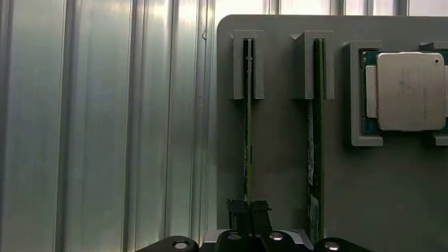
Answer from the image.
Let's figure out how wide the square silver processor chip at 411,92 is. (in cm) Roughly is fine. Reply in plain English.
Edge to edge, the square silver processor chip at 411,92 spans 4 centimeters.
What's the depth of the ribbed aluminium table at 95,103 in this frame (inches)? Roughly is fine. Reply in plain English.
The ribbed aluminium table at 95,103 lies at roughly 7 inches from the camera.
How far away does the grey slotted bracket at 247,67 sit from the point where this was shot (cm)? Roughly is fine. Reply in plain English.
Measured from the camera, the grey slotted bracket at 247,67 is 17 centimeters away.
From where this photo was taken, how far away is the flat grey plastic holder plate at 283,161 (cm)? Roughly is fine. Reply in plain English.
The camera is separated from the flat grey plastic holder plate at 283,161 by 18 centimeters.
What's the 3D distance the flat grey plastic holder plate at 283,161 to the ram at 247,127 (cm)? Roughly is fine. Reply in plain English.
The real-world distance between the flat grey plastic holder plate at 283,161 and the ram at 247,127 is approximately 3 centimeters.
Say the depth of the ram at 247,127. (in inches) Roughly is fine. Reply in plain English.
Measured from the camera, the ram at 247,127 is 7 inches away.
